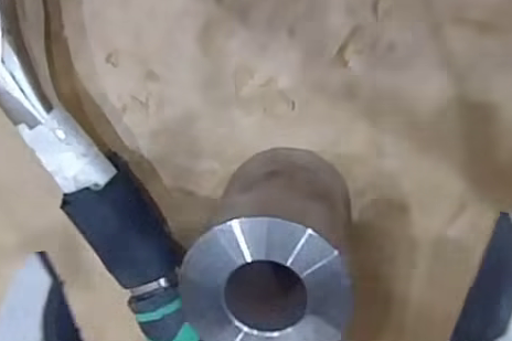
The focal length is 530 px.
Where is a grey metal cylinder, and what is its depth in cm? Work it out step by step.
Position in the image: (264, 283)
Edge pixels: (184, 258), (347, 258)
Span in pixels = 347 - 184 = 163 px
Physical span ≈ 3.6 cm
Depth = focal length * physical span / span in pixels = 530 * 3.6 / 163 = 11.7 cm
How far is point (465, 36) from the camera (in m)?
0.138
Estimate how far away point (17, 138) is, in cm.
15.8
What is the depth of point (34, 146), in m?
0.140
